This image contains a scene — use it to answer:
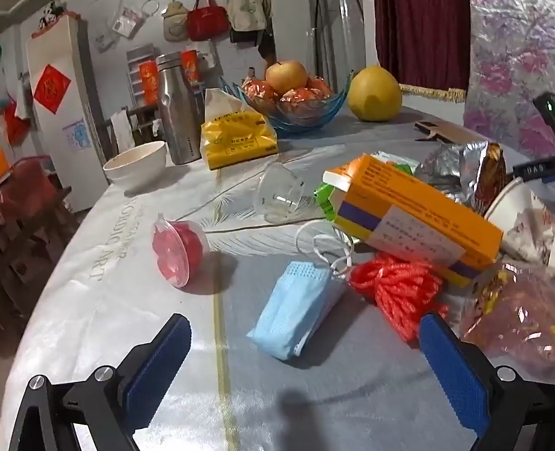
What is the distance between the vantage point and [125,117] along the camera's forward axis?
5.685ft

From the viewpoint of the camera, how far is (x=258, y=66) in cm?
214.2

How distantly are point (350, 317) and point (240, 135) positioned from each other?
0.365 m

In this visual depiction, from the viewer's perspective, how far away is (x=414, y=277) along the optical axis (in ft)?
0.473

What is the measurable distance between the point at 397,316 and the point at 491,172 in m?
0.173

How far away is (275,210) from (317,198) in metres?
0.057

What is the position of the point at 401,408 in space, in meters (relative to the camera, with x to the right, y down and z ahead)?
(0.065, 0.099, 0.115)

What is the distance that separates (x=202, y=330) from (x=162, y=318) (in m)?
0.039

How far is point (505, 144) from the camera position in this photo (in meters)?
0.525

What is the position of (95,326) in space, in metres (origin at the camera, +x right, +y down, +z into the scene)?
(-0.162, 0.085, 0.194)

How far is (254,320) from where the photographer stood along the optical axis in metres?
0.186

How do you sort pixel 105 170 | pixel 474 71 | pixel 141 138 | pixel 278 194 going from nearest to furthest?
pixel 278 194, pixel 105 170, pixel 474 71, pixel 141 138

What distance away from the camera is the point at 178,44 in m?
1.866

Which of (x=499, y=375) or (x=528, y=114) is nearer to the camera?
(x=499, y=375)

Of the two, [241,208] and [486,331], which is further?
[241,208]

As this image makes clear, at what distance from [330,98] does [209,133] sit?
24.0 cm

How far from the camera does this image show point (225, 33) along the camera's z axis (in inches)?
74.17

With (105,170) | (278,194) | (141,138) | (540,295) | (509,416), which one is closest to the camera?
(509,416)

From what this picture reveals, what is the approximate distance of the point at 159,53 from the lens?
1.872m

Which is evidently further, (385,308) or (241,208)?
(241,208)

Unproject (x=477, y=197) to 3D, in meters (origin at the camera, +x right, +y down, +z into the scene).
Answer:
(0.166, -0.025, 0.188)

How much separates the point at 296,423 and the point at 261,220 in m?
0.204

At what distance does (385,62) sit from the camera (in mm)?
962
